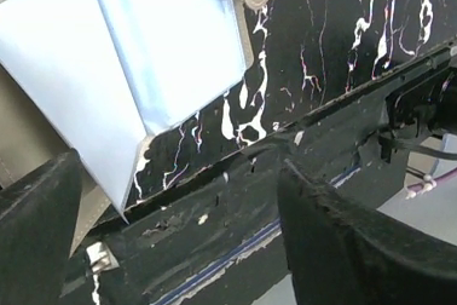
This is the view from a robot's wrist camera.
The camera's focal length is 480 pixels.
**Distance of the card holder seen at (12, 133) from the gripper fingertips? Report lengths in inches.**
2.4 in

